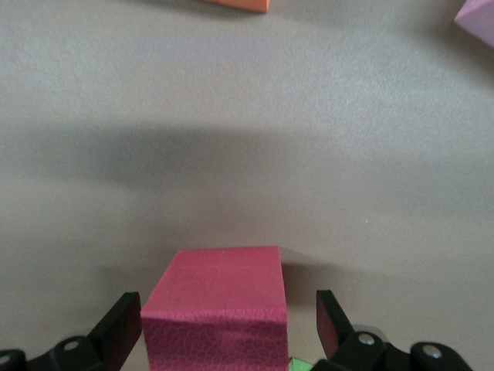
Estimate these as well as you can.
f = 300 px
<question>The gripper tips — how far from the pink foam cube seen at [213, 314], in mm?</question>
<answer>~50 millimetres</answer>
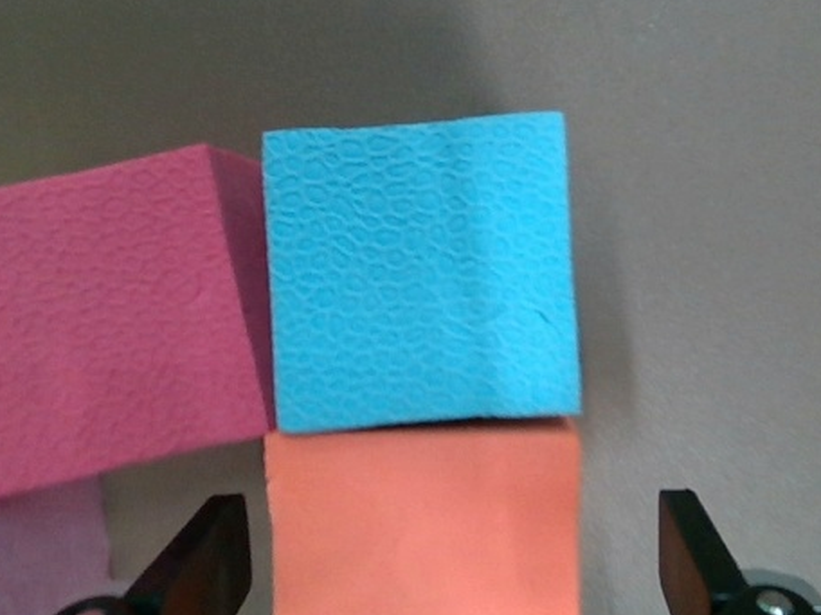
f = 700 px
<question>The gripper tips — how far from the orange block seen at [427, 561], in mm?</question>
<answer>~31 millimetres</answer>
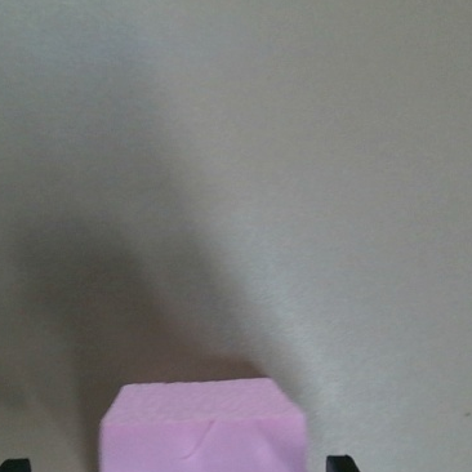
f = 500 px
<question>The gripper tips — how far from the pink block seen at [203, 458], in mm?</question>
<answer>~26 millimetres</answer>
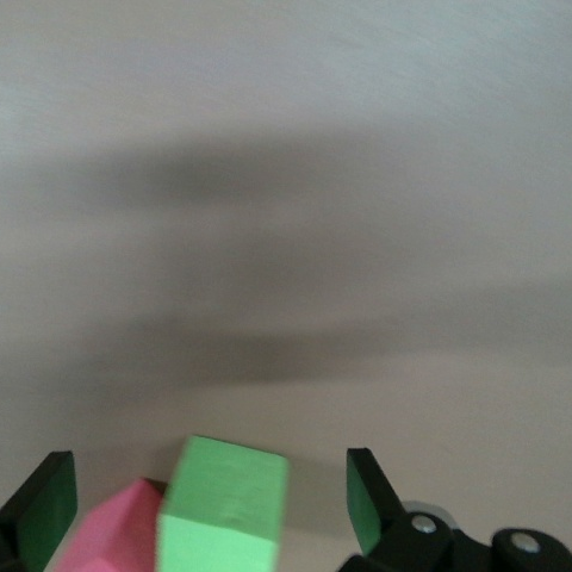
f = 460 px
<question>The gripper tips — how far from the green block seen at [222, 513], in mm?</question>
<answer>~95 millimetres</answer>
